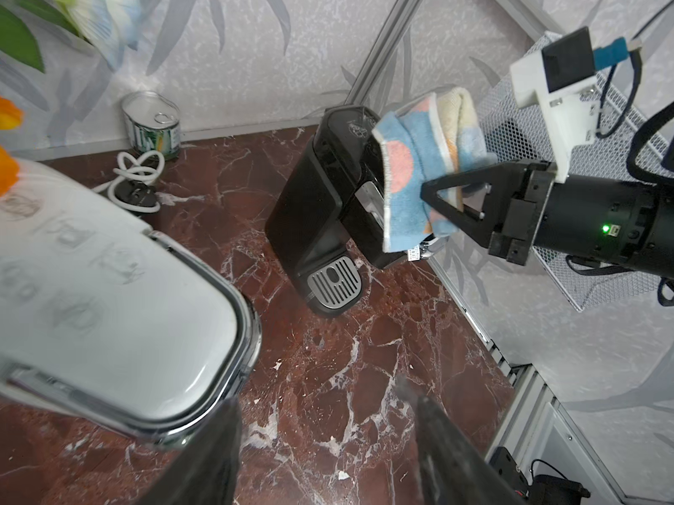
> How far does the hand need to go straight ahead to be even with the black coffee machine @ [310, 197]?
11.8 inches
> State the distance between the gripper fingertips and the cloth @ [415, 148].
9.3 inches
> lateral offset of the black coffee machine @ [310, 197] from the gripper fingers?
left by 0.9 inches
